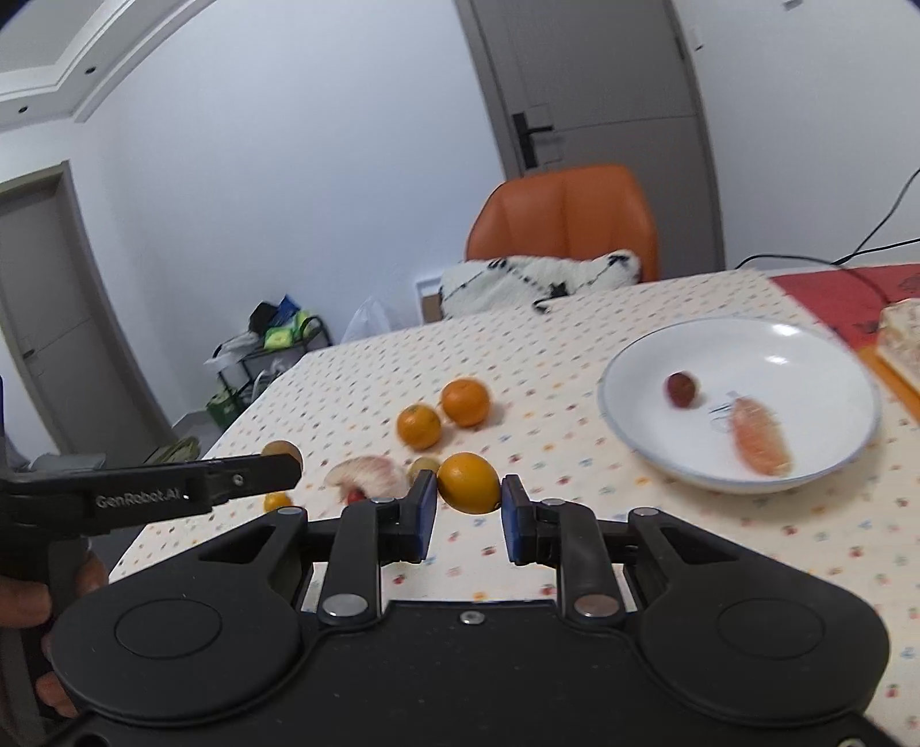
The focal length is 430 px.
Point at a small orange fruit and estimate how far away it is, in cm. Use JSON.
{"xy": [464, 397], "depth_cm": 35.8}
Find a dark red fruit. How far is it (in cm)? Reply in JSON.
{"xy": [682, 385], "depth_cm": 29.5}
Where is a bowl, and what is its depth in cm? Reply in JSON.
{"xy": [822, 397], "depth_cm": 24.0}
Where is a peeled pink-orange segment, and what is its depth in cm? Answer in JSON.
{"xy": [758, 439], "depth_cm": 22.1}
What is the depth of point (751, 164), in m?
1.12
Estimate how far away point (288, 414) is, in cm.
49.8
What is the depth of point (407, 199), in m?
1.72
